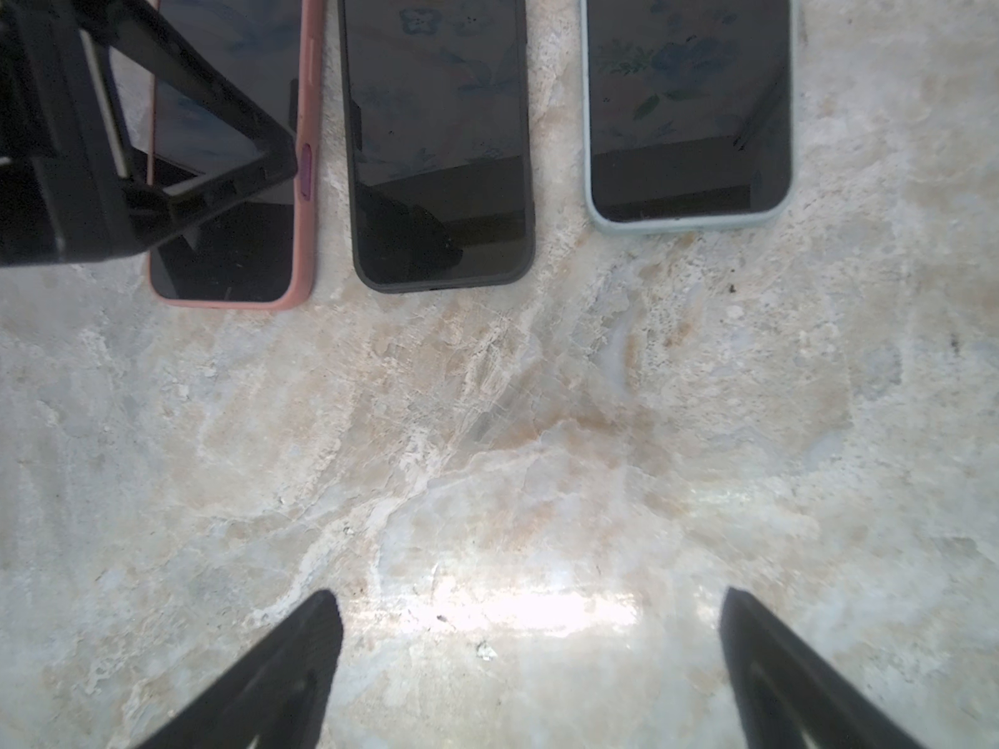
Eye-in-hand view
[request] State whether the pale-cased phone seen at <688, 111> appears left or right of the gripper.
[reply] right
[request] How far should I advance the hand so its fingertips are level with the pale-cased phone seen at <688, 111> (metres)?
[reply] about 0.110 m
